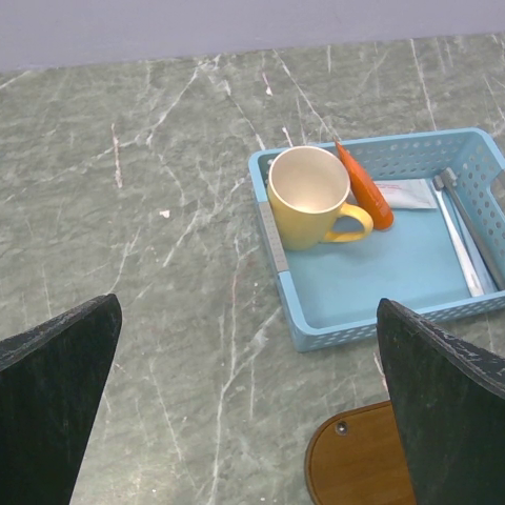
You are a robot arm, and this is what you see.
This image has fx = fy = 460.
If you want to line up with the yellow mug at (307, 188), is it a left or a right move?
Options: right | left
right

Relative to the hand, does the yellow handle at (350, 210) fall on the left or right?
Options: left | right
right

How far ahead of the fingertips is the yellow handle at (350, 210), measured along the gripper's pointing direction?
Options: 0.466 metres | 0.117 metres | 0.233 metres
0.233 metres

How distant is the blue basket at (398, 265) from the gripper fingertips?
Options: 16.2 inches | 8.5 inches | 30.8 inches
16.2 inches

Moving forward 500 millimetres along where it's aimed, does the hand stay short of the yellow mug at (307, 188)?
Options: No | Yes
No

